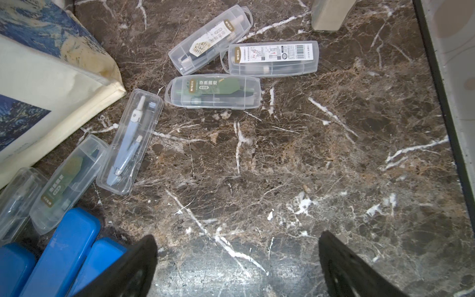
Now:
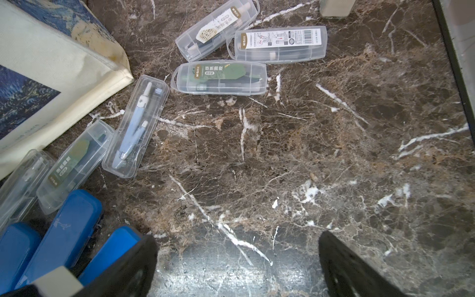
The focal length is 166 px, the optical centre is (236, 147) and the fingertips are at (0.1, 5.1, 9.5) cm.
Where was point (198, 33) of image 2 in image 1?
[192, 46]
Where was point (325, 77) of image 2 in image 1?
[317, 91]
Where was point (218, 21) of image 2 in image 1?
[211, 35]
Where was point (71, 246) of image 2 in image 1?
[69, 266]
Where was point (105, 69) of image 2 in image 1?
[97, 84]
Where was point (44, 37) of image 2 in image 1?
[32, 60]
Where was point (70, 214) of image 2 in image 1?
[68, 234]
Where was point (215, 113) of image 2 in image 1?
[210, 127]
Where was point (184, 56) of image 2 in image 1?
[177, 68]
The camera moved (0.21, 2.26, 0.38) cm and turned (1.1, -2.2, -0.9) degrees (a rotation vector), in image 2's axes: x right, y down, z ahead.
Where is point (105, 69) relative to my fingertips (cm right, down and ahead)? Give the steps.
Match in image 1: (97, 84)
Lens distortion: small
With the camera's turn undone = (97, 84) rotated by (-1.1, 2.2, 0.9) degrees = (109, 87)
Disparity in y = 87 − 69 = 18 px
Pixels from centre = 87 − 147 = -60 px
Depth = (focal length × move down − pixels from centre × move ahead) / disparity = (166 × 2.26 − (-60) × 0.38) / 18 = (375.16 − (-22.8)) / 18 = 397.96 / 18 = 22.1 cm
Right of the camera ≈ -17.4 cm
Down from the camera ≈ -9.7 cm
From the fingertips = (right, down, depth) − fingertips = (-17.4, -9.7, 22.1) − (0.1, 5.1, 9.5) = (-17.5, -14.8, 12.6) cm
If I closed now, would that point be between the fingertips? no
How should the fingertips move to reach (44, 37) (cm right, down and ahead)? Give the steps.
Match in image 1: (32, 60)
Lens distortion: small, but non-square pixels can throw off triangulation
Estimated depth ≈ 15.8 cm
Right of the camera ≈ -18.3 cm
Down from the camera ≈ -9.7 cm
From the fingertips = (right, down, depth) − fingertips = (-18.3, -9.7, 15.8) − (0.1, 5.1, 9.5) = (-18.4, -14.8, 6.3) cm
If I closed now, would that point be between the fingertips? no
